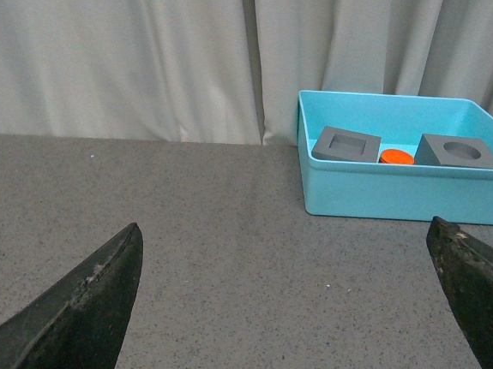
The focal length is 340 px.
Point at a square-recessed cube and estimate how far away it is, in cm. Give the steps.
Location: (337, 144)
Edge pixels: (317, 141), (377, 153)
Apparent span = √((377 − 317)² + (153 − 141)²) = 61 px
Physical span ≈ 8.8 cm
Distance = focal length × physical span ÷ apparent span = 340 × 8.8 ÷ 61 = 49.0 cm
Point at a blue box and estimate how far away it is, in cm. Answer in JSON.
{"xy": [360, 189], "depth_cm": 46.6}
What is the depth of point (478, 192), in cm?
45.3
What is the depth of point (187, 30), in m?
0.562
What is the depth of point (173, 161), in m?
0.620
